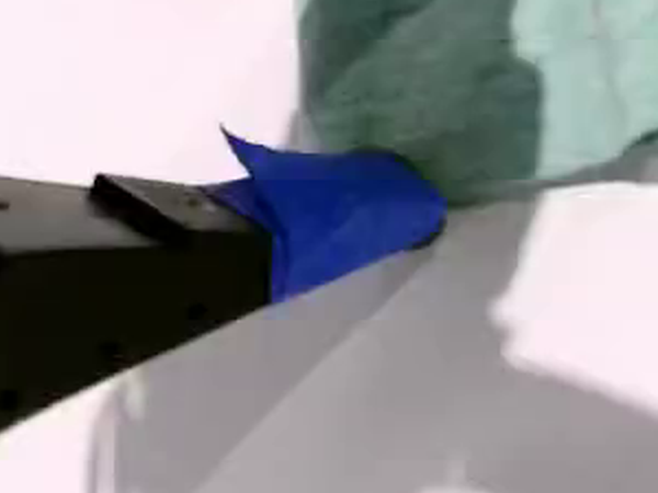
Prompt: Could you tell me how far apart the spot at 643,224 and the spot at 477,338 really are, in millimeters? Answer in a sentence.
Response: The actual distance between the spot at 643,224 and the spot at 477,338 is close to 27 millimeters.

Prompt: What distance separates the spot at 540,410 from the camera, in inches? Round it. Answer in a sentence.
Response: The distance from the camera to the spot at 540,410 is 4 inches.

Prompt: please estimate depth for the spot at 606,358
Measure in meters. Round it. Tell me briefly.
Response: The depth of the spot at 606,358 is 0.10 meters.

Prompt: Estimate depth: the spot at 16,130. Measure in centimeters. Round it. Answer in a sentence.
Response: The z-distance from the camera to the spot at 16,130 is 19 centimeters.

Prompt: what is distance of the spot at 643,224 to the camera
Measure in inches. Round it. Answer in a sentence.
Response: Relative to the camera, the spot at 643,224 sits at a depth of 4 inches.

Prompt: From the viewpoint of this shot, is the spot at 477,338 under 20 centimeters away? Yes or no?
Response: Yes.

